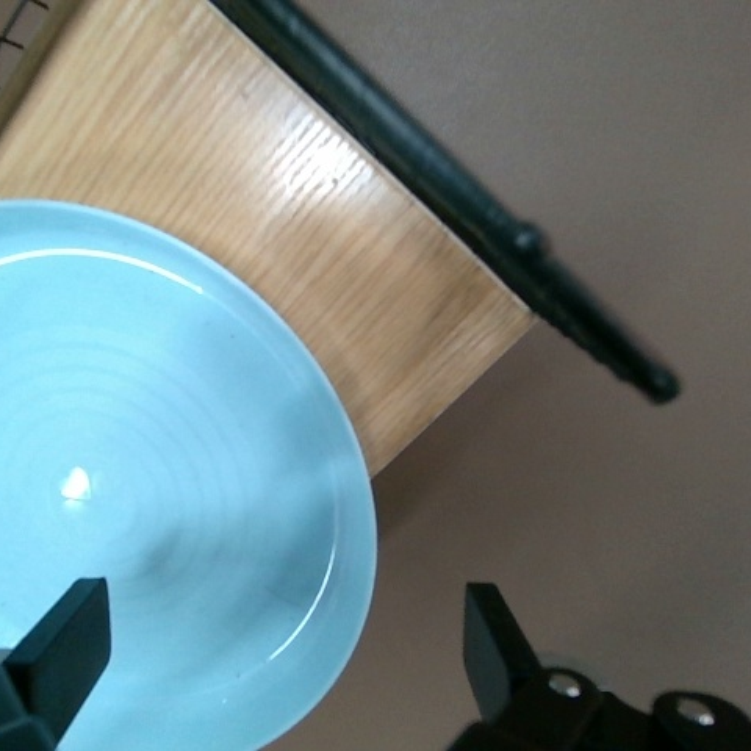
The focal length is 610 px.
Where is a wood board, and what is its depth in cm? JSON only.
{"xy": [344, 266], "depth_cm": 16.2}
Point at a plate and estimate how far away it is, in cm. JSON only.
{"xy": [94, 470], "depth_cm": 18.5}
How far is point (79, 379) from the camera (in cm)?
17.7
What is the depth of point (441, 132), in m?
0.304
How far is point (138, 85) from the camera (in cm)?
15.7
